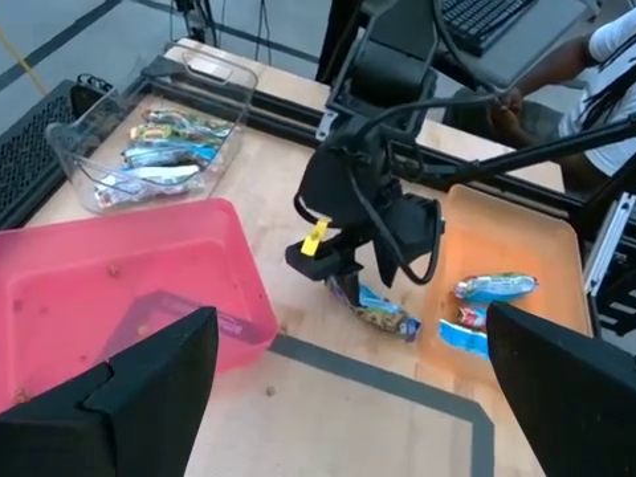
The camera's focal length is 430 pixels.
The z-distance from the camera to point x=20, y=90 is 71 in.
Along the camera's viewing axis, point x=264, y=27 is 97 in out.
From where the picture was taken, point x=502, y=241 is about 25 in away.
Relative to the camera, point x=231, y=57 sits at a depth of 30 in.
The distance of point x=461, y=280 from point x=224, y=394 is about 13 in.
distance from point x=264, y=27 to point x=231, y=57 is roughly 75 in
